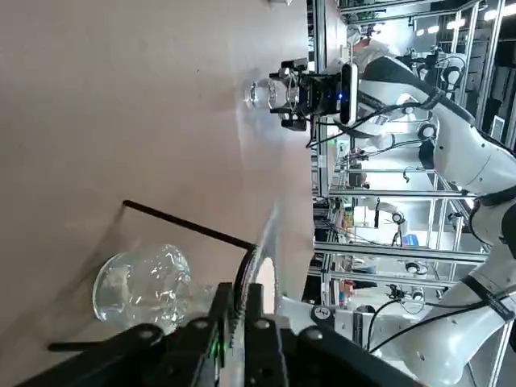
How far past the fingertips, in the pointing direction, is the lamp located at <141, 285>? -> roughly 0.076 m
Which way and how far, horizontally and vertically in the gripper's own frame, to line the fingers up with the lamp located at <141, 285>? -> 0.083 m left and 0.026 m down
